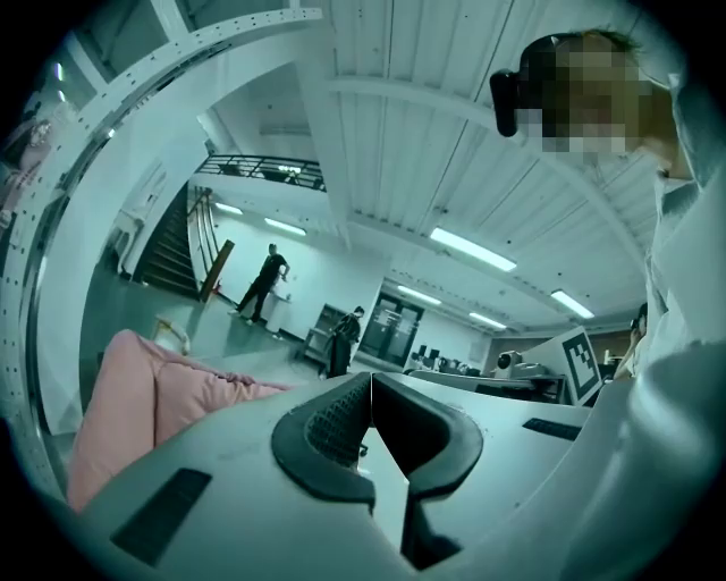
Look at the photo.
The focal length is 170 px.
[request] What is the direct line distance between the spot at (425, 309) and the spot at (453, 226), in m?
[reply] 2.938 m.
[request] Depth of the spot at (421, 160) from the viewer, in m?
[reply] 1.583 m.
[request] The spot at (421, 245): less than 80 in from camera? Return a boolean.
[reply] False
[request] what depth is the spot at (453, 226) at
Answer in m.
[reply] 2.342 m.
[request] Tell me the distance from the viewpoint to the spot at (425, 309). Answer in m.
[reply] 4.825 m.
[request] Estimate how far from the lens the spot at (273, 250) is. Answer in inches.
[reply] 136.2 in.
